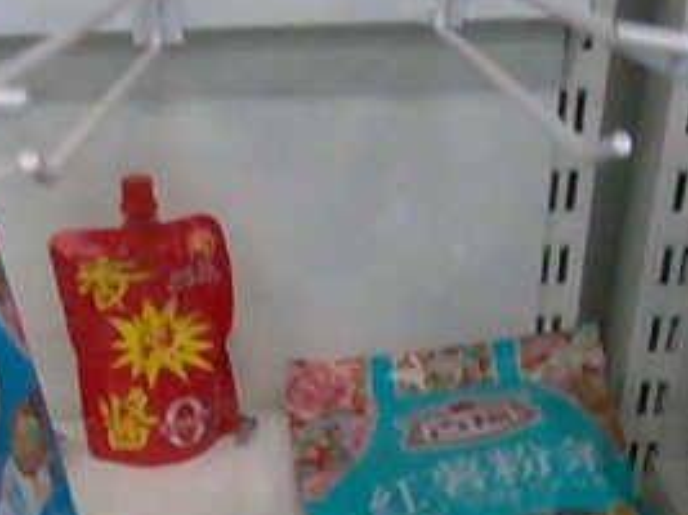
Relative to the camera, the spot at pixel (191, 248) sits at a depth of 57.9 centimetres.
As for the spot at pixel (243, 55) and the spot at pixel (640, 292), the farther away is the spot at pixel (640, 292).
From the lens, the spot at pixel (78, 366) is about 59.5 centimetres away.
